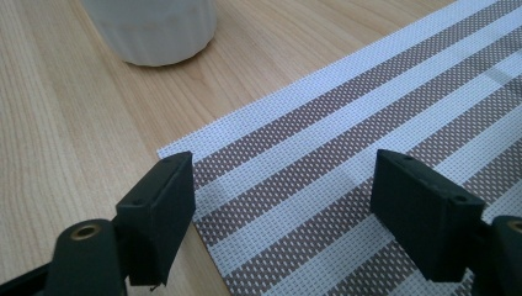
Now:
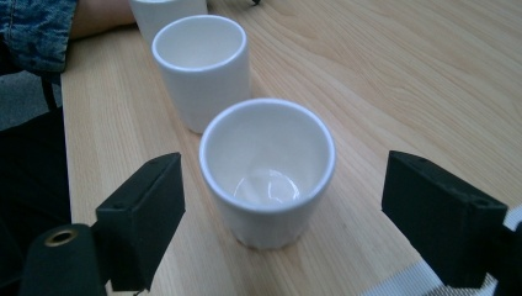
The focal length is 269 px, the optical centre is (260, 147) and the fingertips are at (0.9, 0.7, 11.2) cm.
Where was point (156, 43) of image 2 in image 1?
out of view
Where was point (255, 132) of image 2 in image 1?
out of view
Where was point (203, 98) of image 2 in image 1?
out of view
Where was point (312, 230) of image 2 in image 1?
[217, 51]
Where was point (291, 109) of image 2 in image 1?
out of view
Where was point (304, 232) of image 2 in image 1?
[208, 51]
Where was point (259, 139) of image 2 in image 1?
out of view
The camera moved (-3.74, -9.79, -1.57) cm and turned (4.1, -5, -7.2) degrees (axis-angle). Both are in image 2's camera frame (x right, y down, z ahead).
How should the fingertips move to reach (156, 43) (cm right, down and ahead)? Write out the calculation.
Match in image 1: out of view, so can't triangulate
Depth by eye ~ 17.2 cm
Right of the camera = (x - centre x) * depth / focal length = (156 - 260) * 17.2 / 269 = -6.6 cm
Down from the camera = (y - centre y) * depth / focal length = (43 - 147) * 17.2 / 269 = -6.6 cm
Offset = (right, down, depth) - fingertips = (-6.6, -6.6, 17.2) - (0.9, 0.7, 11.2) = (-7.5, -7.3, 6.0) cm
Between the fingers? no
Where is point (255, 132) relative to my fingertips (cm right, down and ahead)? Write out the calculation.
Match in image 1: out of view, so can't triangulate
Depth by eye ~ 16.6 cm
Right of the camera = (x - centre x) * depth / focal length = (255 - 260) * 16.6 / 269 = -0.3 cm
Down from the camera = (y - centre y) * depth / focal length = (132 - 147) * 16.6 / 269 = -0.9 cm
Offset = (right, down, depth) - fingertips = (-0.3, -0.9, 16.6) - (0.9, 0.7, 11.2) = (-1.2, -1.6, 5.4) cm
Between the fingers? no
